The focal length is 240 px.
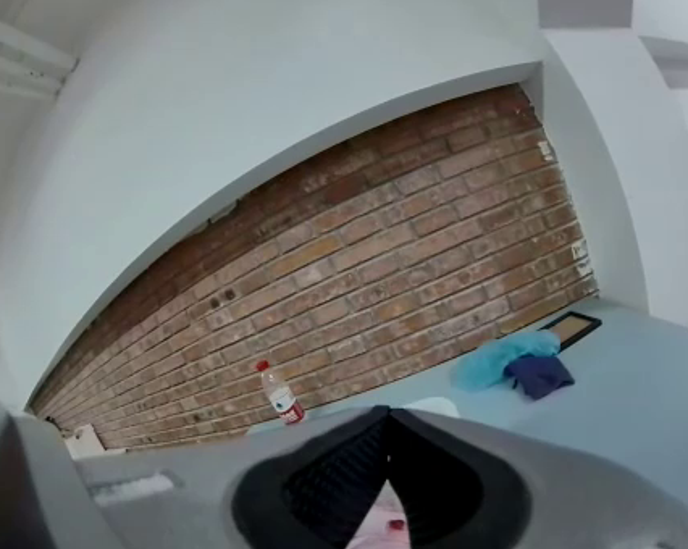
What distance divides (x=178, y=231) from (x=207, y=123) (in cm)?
31.0

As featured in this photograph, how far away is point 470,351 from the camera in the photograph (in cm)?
62.0

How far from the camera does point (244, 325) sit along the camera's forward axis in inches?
29.87

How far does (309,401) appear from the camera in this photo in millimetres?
741

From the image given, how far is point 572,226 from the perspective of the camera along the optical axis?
0.518 meters

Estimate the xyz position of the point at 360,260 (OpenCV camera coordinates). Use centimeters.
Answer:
(4.5, -3.8, 66.1)

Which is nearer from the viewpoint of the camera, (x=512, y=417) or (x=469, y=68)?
(x=512, y=417)

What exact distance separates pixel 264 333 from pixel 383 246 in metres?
0.452

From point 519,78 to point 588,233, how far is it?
1.586 feet

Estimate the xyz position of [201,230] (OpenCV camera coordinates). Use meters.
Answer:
(-0.468, -0.145, 0.759)

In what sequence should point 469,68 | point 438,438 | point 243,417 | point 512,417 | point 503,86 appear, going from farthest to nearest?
point 243,417 > point 503,86 > point 469,68 > point 512,417 > point 438,438

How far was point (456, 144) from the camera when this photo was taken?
57.4 centimetres

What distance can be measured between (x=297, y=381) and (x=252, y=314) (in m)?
0.255

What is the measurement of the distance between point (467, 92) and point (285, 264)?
0.686 meters

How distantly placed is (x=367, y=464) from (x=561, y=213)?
792 millimetres

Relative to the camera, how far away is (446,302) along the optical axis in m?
0.623

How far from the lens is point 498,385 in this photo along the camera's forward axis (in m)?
0.428

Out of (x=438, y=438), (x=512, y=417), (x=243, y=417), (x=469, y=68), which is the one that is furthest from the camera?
(x=243, y=417)

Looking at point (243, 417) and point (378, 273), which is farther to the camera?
point (243, 417)

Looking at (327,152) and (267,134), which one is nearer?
(267,134)

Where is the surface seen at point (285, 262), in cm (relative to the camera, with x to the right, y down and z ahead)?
(-17.0, -3.5, 70.7)

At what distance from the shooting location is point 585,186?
1.449 feet

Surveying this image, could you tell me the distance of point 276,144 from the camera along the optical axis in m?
0.535
